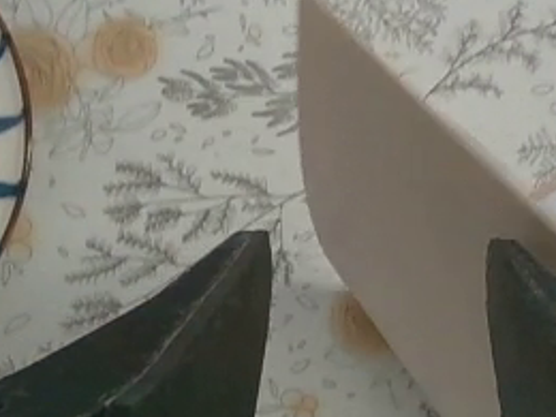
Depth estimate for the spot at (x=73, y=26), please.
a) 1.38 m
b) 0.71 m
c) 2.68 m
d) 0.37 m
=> d
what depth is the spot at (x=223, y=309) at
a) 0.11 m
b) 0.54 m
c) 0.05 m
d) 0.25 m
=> a
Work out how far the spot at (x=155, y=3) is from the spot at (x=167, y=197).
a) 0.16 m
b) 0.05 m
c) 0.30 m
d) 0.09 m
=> d
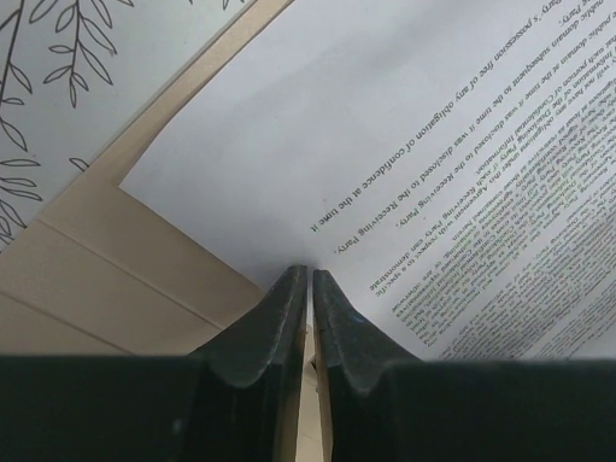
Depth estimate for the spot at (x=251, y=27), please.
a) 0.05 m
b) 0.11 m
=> b
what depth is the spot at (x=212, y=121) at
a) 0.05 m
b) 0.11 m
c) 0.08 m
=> b
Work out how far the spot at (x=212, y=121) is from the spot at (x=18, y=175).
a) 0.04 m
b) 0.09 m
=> a
